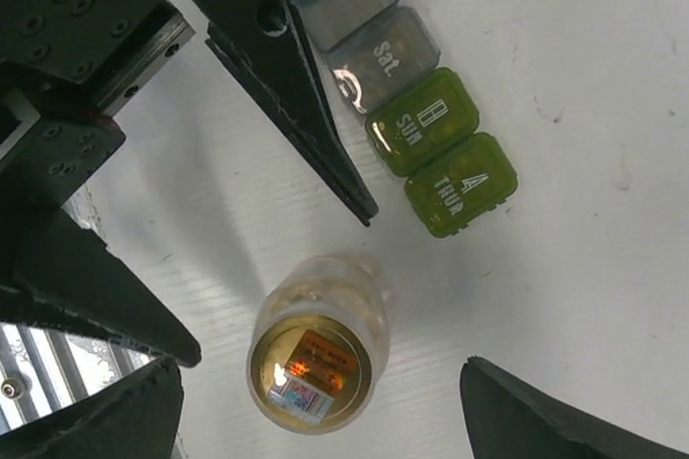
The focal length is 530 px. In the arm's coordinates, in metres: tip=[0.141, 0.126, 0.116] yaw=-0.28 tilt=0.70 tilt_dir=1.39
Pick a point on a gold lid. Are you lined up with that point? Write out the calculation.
Gold lid: at (312, 374)
Where the gripper would land, going straight down: (323, 360)
Offset right in the image ~ -0.004 m
Offset up in the image ~ -0.004 m
Image right, in the arm's axes = (cos(yaw), sin(yaw)) = (cos(-0.28), sin(-0.28)) = (0.961, -0.276)
Image up, in the arm's axes = (-sin(yaw), cos(yaw)) = (0.276, 0.961)
Move = offset right * image right + offset up * image up = -0.004 * (0.961, -0.276) + (-0.004) * (0.276, 0.961) = (-0.005, -0.003) m
Target = tip + move = (0.141, 0.126) + (-0.005, -0.003) = (0.136, 0.123) m
Distance to move = sqrt((-0.005)**2 + (-0.003)**2) = 0.006 m
Lined up (within 0.02 m)? 0.006 < 0.02, so yes
